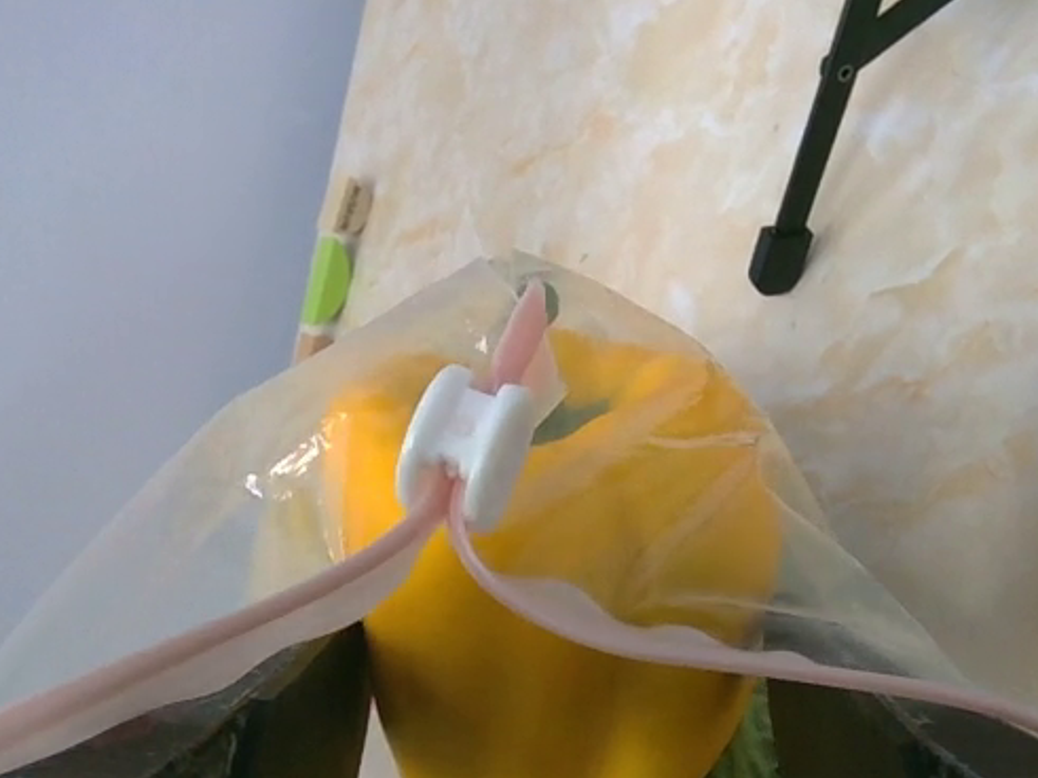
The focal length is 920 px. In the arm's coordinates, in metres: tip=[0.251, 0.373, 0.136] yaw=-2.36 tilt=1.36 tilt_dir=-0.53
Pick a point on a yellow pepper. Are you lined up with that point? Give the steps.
Yellow pepper: pixel (542, 730)
Going straight down, the gripper lands at: (572, 614)
Offset right in the image: about 0.006 m, after correcting for the viewing angle (in raw pixels, the point is left of the landing spot)
Offset up in the image: about -0.019 m
Image right, in the arm's axes = (cos(yaw), sin(yaw)) = (cos(-2.36), sin(-2.36)) = (-0.710, -0.704)
Image up, in the arm's axes = (-sin(yaw), cos(yaw)) = (0.704, -0.710)
Move = offset right * image right + offset up * image up = 0.006 * (-0.710, -0.704) + (-0.019) * (0.704, -0.710) = (-0.018, 0.009) m
Goal = tip + move = (0.251, 0.373) + (-0.018, 0.009) = (0.233, 0.382) m
Length of the move = sqrt((-0.018)^2 + 0.009^2) = 0.02012 m
Lined up (within 0.02 m)? 0.02012 >= 0.02, so no
